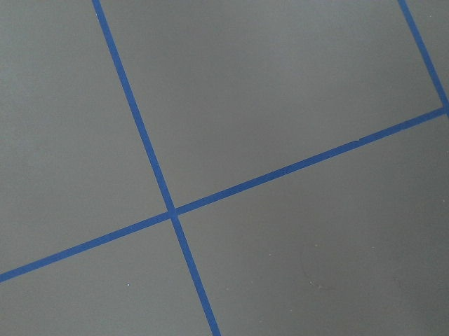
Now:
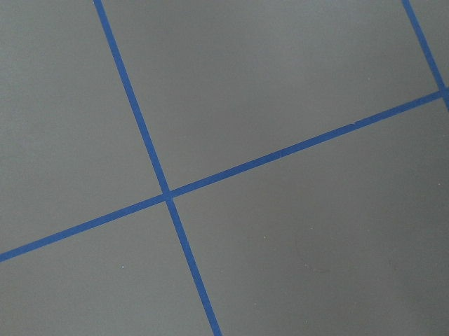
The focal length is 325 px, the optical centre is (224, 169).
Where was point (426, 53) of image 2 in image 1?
[430, 70]
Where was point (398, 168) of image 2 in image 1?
[402, 185]
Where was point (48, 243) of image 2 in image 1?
[53, 261]
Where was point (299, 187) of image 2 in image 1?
[305, 204]
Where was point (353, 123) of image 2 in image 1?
[358, 140]
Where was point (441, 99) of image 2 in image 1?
[445, 115]
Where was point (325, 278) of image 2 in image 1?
[330, 295]
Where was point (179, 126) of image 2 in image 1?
[184, 143]
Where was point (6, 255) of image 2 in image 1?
[11, 273]
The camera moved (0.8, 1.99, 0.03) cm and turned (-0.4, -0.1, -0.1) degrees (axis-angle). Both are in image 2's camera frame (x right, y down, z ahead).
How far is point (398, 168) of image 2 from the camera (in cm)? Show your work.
Same point in image 1: (402, 185)
Lens distortion: small
Corrected for the turn = (402, 185) rotated by (0.4, 0.1, 0.1) degrees = (403, 183)
Parallax in y = 183 − 168 = 15 px
Pixels from centre = 183 − 169 = 14 px
Depth = (focal length × move down − pixels from centre × move ahead) ÷ parallax = (325 × 1.99 − 14 × 0.03) ÷ 15 = (646.75 − 0.42) ÷ 15 = 646.33 ÷ 15 = 43.1 cm
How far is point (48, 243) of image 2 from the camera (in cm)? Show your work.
Same point in image 1: (53, 261)
Lens distortion: small
Corrected for the turn = (53, 261) rotated by (0.4, 0.1, 0.1) degrees = (54, 258)
Parallax in y = 258 − 243 = 15 px
Pixels from centre = 258 − 169 = 89 px
Depth = (focal length × move down − pixels from centre × move ahead) ÷ parallax = (325 × 1.99 − 89 × 0.03) ÷ 15 = (646.75 − 2.67) ÷ 15 = 644.08 ÷ 15 = 42.9 cm
